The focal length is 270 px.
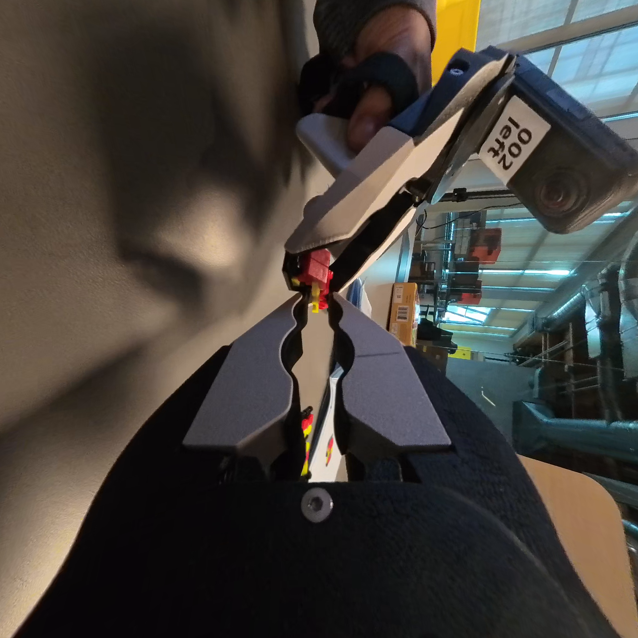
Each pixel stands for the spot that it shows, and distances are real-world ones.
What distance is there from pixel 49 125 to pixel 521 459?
2.037ft

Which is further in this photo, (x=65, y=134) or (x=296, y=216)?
(x=296, y=216)

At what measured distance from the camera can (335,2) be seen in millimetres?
141

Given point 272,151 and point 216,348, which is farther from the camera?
point 272,151

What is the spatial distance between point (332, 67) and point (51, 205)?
17.2 cm

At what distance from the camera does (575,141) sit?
0.136 metres

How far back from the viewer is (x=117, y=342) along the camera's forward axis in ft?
0.313

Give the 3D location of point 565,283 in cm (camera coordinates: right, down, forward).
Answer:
(454.5, -65.9, 496.2)

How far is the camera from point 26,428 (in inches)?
2.99

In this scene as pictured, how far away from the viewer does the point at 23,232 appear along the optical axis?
72 mm

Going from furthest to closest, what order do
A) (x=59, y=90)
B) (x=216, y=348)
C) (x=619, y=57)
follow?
(x=619, y=57)
(x=216, y=348)
(x=59, y=90)

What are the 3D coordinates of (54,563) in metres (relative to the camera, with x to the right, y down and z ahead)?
(-0.084, 0.078, 0.085)

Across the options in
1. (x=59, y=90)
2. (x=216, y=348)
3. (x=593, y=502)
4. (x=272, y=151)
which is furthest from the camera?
(x=593, y=502)

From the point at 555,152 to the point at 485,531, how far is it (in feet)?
0.620

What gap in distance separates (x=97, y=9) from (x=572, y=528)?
68.1 cm

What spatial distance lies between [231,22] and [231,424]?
17.7 cm

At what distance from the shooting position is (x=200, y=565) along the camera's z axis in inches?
1.69

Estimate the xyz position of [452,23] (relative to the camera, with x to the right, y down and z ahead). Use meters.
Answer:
(0.221, -0.489, 0.444)

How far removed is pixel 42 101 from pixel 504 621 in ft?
0.484

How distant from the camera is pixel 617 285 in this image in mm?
3366

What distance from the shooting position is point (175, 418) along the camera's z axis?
0.232 feet

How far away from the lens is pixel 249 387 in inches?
3.13

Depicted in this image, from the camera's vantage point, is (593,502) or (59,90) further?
(593,502)
